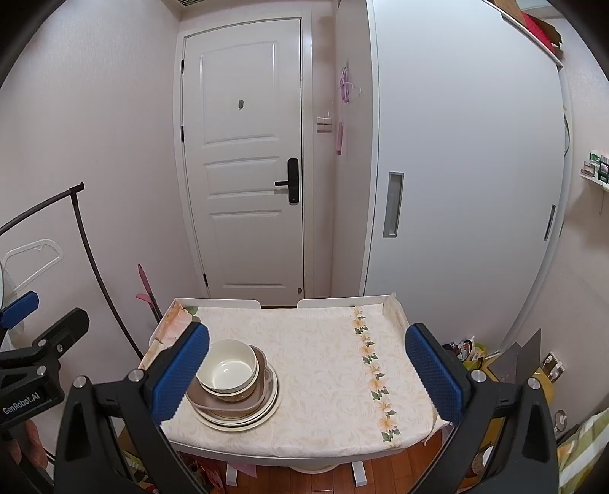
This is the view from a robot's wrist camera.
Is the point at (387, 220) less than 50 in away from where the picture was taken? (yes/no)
yes
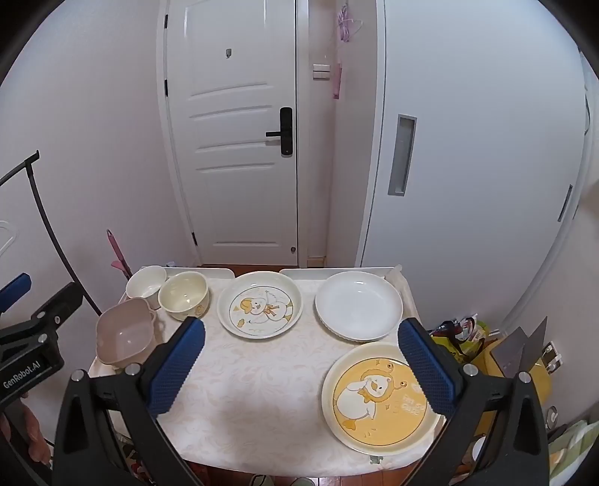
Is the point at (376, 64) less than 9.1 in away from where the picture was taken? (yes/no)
no
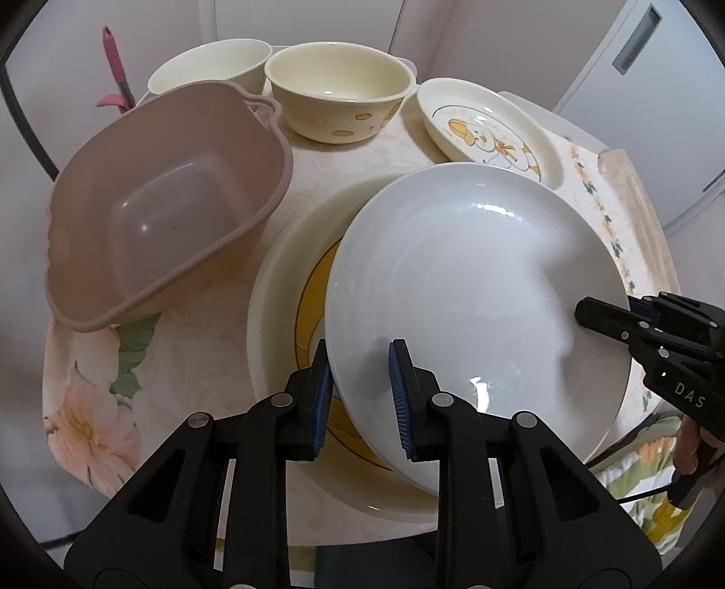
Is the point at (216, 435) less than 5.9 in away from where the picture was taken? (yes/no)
yes
